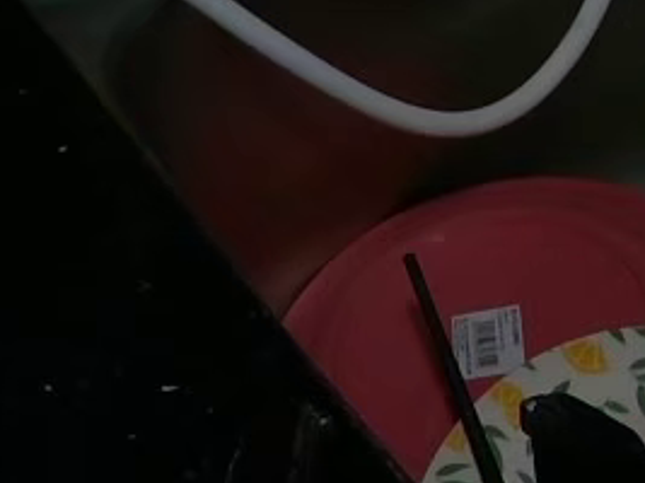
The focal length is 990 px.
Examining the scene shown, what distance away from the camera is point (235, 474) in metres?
0.10

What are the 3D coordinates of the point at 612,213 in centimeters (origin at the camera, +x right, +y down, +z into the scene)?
(12.2, -1.2, 41.1)

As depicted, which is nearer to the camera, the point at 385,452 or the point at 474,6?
the point at 385,452

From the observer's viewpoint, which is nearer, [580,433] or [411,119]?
[580,433]

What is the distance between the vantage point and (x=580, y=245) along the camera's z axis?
400mm

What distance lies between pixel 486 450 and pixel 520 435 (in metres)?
0.01

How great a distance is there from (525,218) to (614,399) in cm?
10.8

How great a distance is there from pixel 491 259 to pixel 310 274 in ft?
0.29

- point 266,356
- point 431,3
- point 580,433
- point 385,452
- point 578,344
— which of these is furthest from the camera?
point 431,3

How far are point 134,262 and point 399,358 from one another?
0.23 meters

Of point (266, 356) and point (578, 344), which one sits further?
point (578, 344)

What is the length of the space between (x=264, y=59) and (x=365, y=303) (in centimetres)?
11.1

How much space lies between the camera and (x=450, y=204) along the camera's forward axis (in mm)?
437

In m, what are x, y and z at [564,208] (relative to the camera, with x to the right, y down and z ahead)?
(0.103, -0.014, 0.417)

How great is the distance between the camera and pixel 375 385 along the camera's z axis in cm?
38.5

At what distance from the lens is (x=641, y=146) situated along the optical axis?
0.52 metres

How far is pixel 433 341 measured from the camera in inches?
14.90

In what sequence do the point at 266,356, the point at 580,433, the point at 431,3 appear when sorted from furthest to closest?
the point at 431,3 → the point at 266,356 → the point at 580,433

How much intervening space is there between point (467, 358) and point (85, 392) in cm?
25.0

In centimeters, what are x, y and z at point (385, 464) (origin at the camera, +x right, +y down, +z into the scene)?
(0.8, 2.8, 11.9)

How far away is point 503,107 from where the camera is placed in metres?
0.40

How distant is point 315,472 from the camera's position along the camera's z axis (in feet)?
0.34

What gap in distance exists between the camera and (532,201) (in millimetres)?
425
